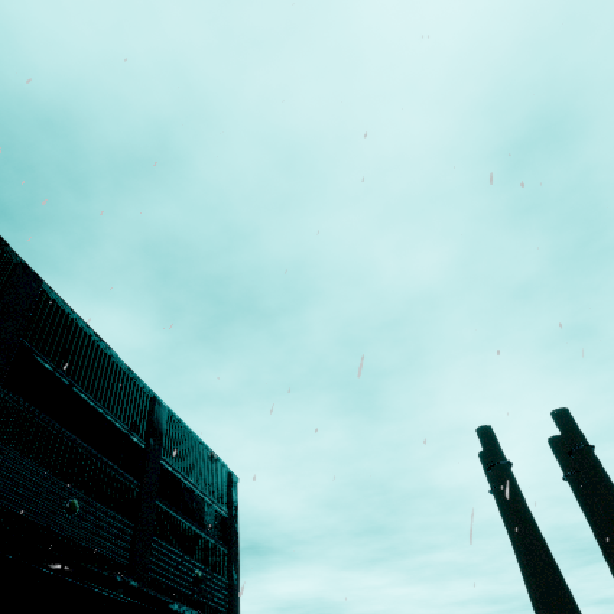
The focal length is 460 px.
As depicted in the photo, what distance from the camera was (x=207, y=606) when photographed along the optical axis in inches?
726

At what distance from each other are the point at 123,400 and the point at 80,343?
297cm

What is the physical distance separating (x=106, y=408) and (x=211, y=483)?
8.70 meters

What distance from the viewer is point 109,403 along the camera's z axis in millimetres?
16252

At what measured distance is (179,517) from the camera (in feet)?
60.8

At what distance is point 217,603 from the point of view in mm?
19318

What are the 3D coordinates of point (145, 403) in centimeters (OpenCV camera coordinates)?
(-683, 413, 1870)

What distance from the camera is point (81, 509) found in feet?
43.3

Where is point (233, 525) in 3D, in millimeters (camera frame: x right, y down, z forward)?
(-3791, 11353, 22922)

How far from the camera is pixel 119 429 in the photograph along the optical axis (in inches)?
649

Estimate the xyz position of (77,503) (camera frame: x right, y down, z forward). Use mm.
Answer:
(-6825, 5881, 12758)

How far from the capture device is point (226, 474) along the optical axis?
80.5 feet

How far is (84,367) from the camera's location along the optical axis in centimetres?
1553

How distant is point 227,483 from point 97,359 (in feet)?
38.0

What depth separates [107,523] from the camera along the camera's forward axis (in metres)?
14.1
